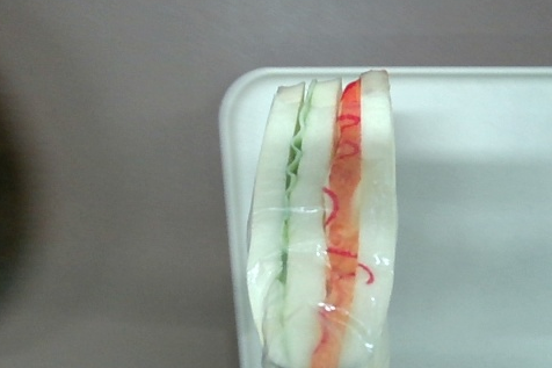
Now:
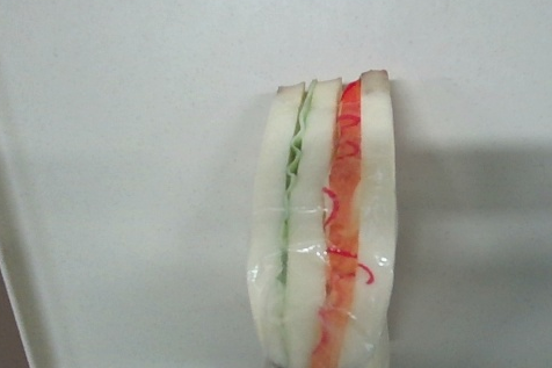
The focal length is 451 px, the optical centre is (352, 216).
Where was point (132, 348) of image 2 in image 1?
hidden
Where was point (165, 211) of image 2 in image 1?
hidden
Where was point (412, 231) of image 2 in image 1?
[540, 273]
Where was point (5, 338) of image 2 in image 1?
[218, 346]
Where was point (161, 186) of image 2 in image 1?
hidden
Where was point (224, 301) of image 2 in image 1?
[398, 320]
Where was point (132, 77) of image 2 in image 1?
hidden
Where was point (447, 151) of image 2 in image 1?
out of view
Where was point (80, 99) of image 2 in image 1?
hidden
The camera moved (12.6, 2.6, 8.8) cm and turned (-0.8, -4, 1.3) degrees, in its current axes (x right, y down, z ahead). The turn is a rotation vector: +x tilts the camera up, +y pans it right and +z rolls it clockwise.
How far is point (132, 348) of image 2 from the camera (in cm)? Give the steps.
Same point in image 1: hidden, so can't triangulate
Depth ≈ 25.4 cm
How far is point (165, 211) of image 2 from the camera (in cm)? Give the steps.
Same point in image 1: hidden, so can't triangulate
Depth ≈ 22.7 cm
